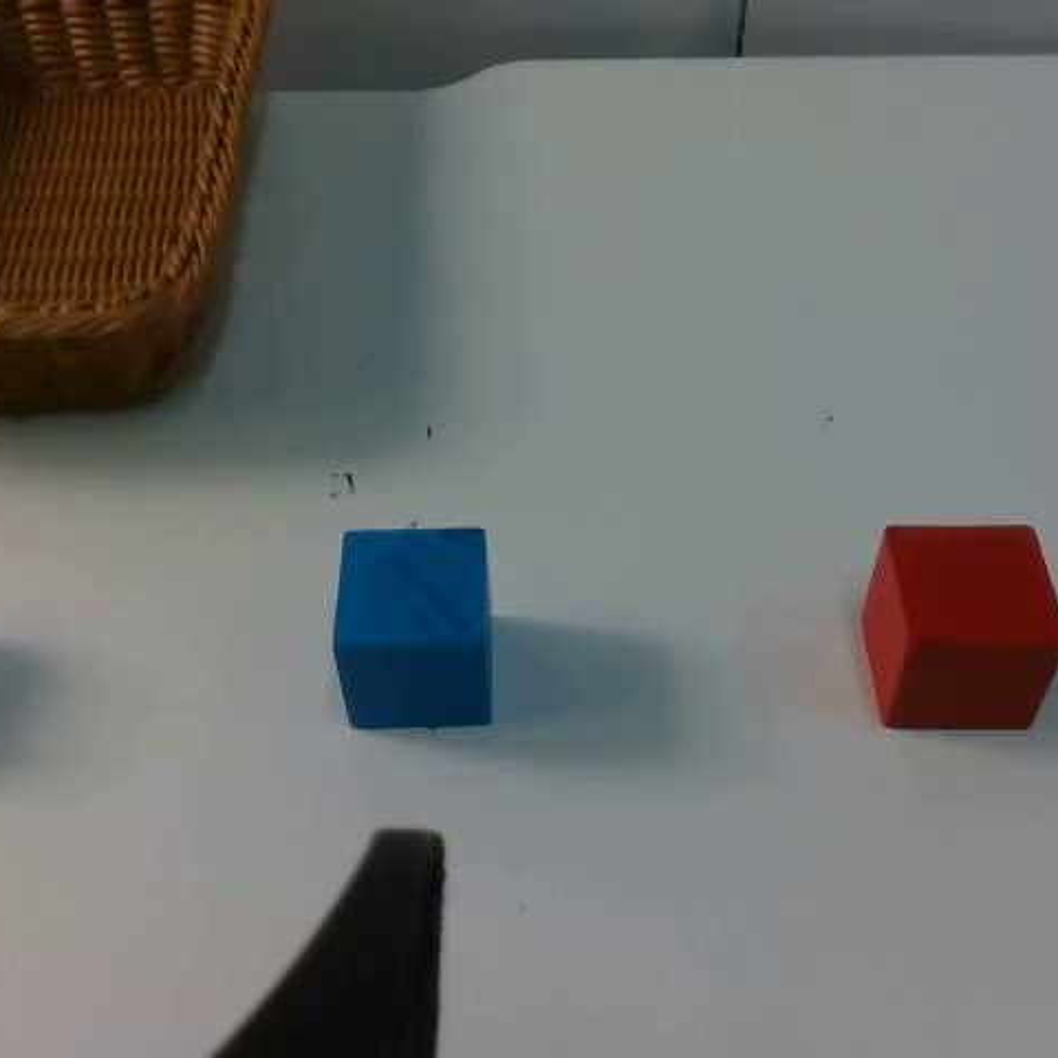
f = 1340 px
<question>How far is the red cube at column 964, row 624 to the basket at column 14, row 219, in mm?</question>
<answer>484</answer>
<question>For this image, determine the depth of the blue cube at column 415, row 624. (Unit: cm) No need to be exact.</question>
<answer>43</answer>
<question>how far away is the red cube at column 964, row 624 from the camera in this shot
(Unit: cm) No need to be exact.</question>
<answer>42</answer>
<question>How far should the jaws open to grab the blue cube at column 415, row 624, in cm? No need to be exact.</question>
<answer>5</answer>
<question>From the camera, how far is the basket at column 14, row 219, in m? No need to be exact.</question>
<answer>0.66</answer>
